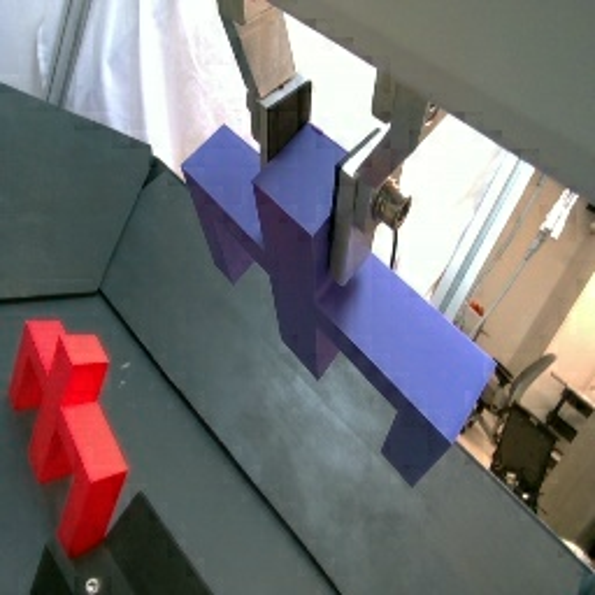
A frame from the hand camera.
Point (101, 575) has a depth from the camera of 28.6 centimetres.
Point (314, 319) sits 15.7 centimetres from the camera.
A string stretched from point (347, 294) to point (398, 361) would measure 2.9 centimetres.
